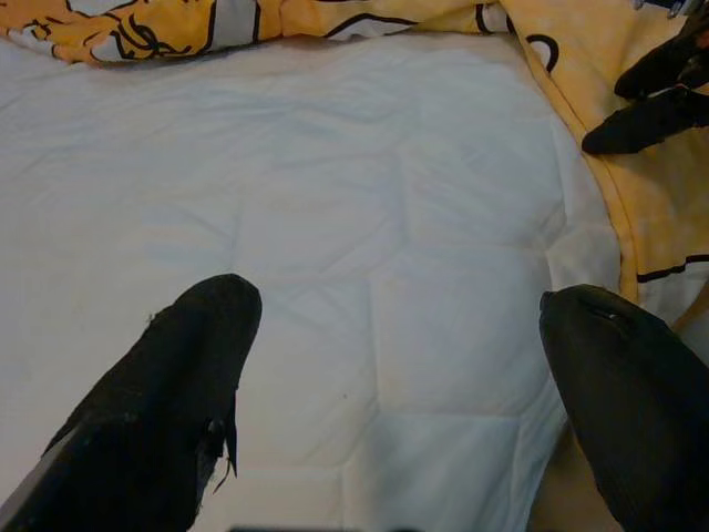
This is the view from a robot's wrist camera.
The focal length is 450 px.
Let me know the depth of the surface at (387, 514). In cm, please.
Roughly 23.4 centimetres.
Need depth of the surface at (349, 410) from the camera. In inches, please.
Maybe 9.9 inches.
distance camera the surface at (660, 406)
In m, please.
Maybe 0.065 metres.
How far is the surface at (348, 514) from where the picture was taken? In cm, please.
Approximately 23.1 centimetres.
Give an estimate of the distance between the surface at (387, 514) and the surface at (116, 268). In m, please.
It comes to 0.254 metres.
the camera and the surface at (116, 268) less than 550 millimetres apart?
yes
